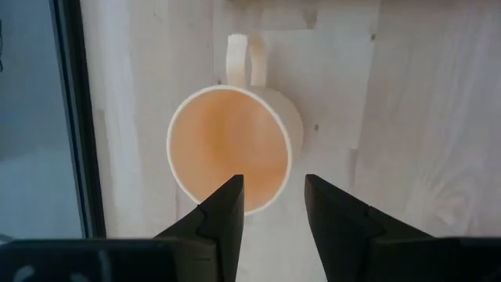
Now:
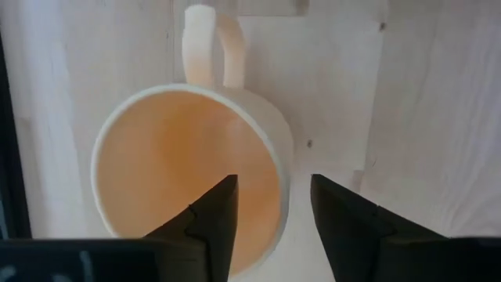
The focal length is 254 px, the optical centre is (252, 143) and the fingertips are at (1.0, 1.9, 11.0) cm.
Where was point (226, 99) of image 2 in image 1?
[255, 94]
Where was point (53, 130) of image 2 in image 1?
[121, 118]
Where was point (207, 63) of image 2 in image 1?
[242, 72]
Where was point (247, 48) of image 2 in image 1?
[269, 53]
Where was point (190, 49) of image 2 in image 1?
[231, 64]
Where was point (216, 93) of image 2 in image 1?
[247, 90]
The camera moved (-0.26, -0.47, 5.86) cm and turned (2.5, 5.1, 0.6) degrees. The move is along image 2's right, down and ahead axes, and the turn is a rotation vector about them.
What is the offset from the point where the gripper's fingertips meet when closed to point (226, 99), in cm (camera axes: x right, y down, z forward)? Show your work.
Same point in image 1: (255, 94)
Lens distortion: small
Corrected for the turn = (255, 94) rotated by (-2.5, -5.1, -0.6) degrees = (232, 105)
Parallax in x = 232 − 226 = 6 px, too small to triangulate
Estimated depth ≈ 10.1 cm
Right of the camera = (x − centre x) × depth ÷ focal length = (226 − 252) × 10.1 ÷ 254 = -1.0 cm
Down from the camera = (y − centre y) × depth ÷ focal length = (99 − 143) × 10.1 ÷ 254 = -1.7 cm
From the fingertips = (right, down, depth) − fingertips = (-1.0, -1.7, 10.1) − (1.0, 1.9, 11.0) = (-2.0, -3.6, -0.9) cm
Would the fingertips close on that exact spot? no
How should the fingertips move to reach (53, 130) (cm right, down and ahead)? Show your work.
Same point in image 1: (121, 118)
Lens distortion: small
Corrected for the turn = (121, 118) rotated by (-2.5, -5.1, -0.6) degrees = (91, 130)
Parallax in x = 91 − 53 = 38 px
Pixels from centre = 91 − 252 = -161 px
Depth = (focal length × move right − pixels from centre × move ahead) ÷ parallax = (254 × (-0.26) − (-161) × 5.86) ÷ 38 = (-66.04 − (-943.46)) ÷ 38 = 877.42 ÷ 38 = 23.1 cm
Right of the camera ≈ -18.3 cm
Down from the camera ≈ -1.2 cm
From the fingertips = (right, down, depth) − fingertips = (-18.3, -1.2, 23.1) − (1.0, 1.9, 11.0) = (-19.3, -3.1, 12.1) cm
Would the fingertips close on that exact spot? no
